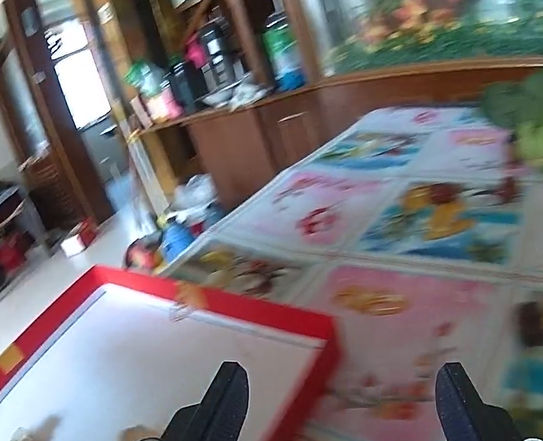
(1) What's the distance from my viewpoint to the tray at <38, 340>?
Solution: About 31 cm
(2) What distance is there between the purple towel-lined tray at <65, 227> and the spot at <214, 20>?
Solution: This photo doesn't show any purple towel-lined tray.
